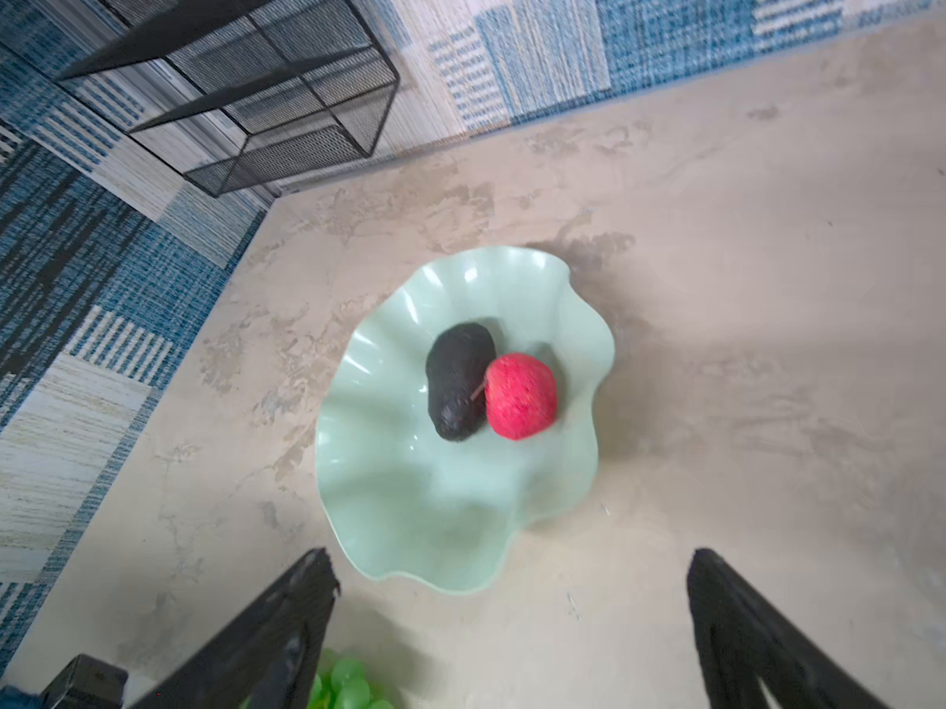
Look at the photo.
- the dark pebbled pear-shaped avocado at (463, 353) separation from fingertips (m): 0.21
- lateral correction for the bowl at (431, 503) (m): 0.06 left
- TCP approach distance the bowl at (431, 503) (m): 0.16
